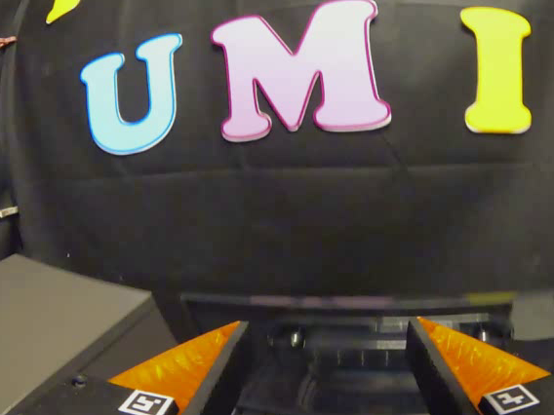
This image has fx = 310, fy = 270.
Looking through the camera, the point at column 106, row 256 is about 92.4 centimetres away.
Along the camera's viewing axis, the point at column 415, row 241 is 66.4 centimetres out.
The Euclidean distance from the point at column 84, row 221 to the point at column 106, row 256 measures 15.0 centimetres.
